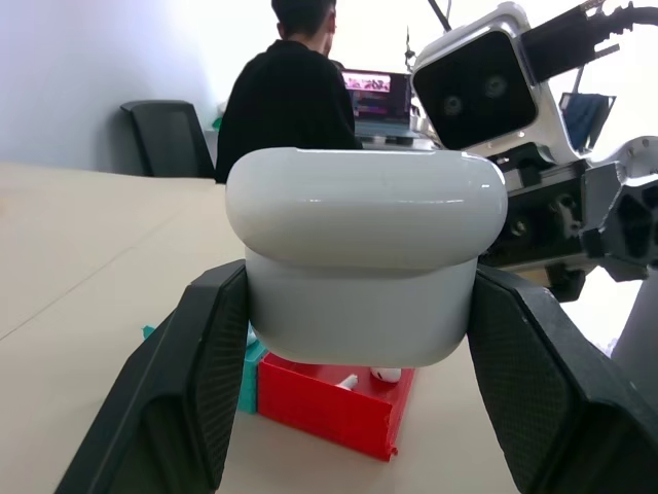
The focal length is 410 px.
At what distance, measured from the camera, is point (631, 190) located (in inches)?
4.98

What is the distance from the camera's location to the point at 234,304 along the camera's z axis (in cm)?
8.3

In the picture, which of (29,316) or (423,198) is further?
(29,316)

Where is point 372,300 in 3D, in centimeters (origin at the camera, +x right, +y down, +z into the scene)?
(0.9, 1.1, 8.5)

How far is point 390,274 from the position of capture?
3.28 inches

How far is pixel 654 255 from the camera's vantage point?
0.124 metres

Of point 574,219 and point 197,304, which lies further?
point 574,219

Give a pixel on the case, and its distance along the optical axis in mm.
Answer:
(365, 262), 80 mm

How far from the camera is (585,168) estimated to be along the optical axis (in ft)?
0.449

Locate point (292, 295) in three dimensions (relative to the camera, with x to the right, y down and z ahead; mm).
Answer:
(-8, 10, 87)

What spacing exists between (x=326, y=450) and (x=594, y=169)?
0.581ft

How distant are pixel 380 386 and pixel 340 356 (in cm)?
17.4

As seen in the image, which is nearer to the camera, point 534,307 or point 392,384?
point 534,307

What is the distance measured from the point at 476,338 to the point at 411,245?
0.029m

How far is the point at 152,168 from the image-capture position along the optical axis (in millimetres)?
1021

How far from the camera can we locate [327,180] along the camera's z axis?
77 mm

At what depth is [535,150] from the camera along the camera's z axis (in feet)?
0.478

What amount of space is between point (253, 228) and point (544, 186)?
110 millimetres
